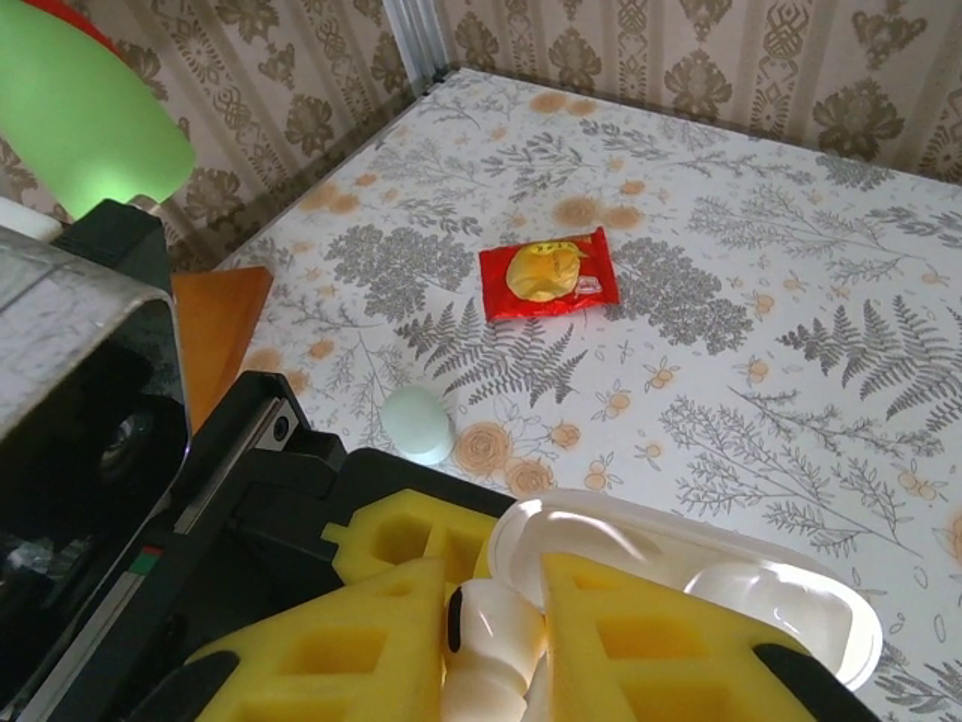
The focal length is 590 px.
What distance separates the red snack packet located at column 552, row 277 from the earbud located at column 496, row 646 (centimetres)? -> 39.5 cm
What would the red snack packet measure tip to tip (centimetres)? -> 10.3 cm
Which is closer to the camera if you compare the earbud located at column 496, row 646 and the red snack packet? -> the earbud
